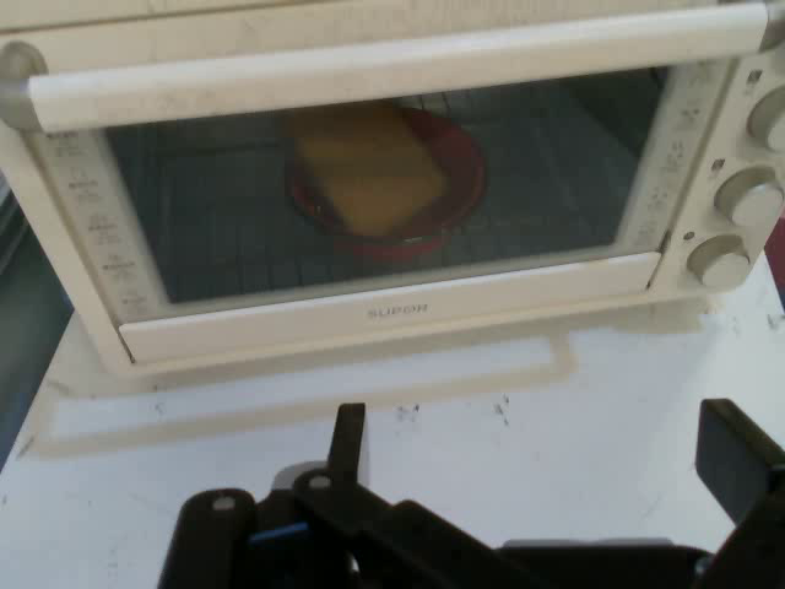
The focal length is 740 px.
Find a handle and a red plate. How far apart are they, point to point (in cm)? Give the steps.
Handle: pixel (499, 55), depth ≈ 33.1 cm
Red plate: pixel (450, 146), depth ≈ 44.1 cm
Offset across the image ≈ 2.2 cm
Depth offset = 44.1 − 33.1 = 11.0 cm
Straight-line distance = √(offset across the image² + depth offset²) = √(2.2² + 11.0²) = 11.2 cm
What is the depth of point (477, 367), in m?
0.588
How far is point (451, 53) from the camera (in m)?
0.328
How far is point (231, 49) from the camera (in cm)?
36.4
